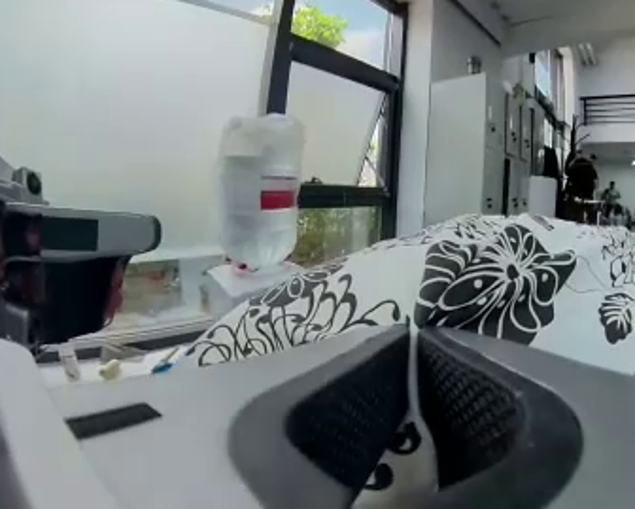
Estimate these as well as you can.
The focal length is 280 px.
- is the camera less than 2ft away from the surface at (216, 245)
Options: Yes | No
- No
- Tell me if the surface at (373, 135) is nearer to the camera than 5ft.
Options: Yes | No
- No
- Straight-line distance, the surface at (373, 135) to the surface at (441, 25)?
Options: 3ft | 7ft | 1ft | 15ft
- 3ft
